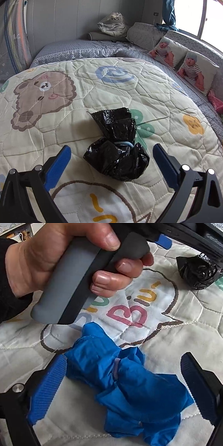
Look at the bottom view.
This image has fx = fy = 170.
Please tell me the depth of point (66,434) as seen from the camera. Report lengths in cm. -> around 10.8 centimetres
How far does the camera sit from the crumpled blue plastic bag at (132,393)? Report lengths in cm. -> around 10.6 centimetres
What's the straight distance from the crumpled blue plastic bag at (132,393) over to point (69,357)? Report lengths in cm. -> around 5.7 centimetres
